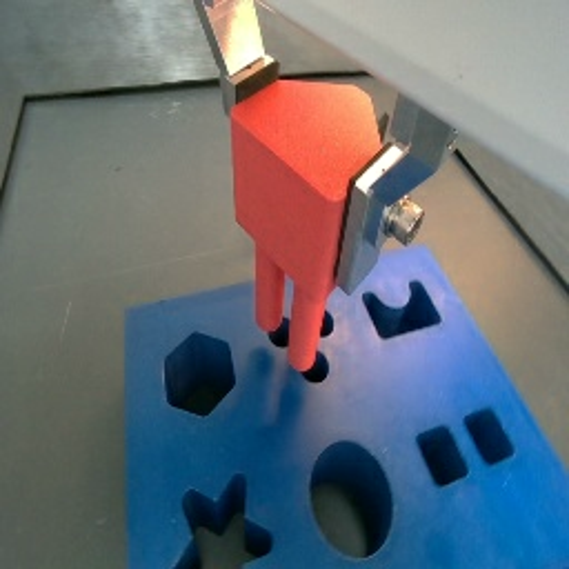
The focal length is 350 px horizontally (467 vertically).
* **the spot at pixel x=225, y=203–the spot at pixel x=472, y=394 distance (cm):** 25.8
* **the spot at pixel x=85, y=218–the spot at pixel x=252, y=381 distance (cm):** 23.4
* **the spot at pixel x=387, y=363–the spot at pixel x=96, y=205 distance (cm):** 29.7
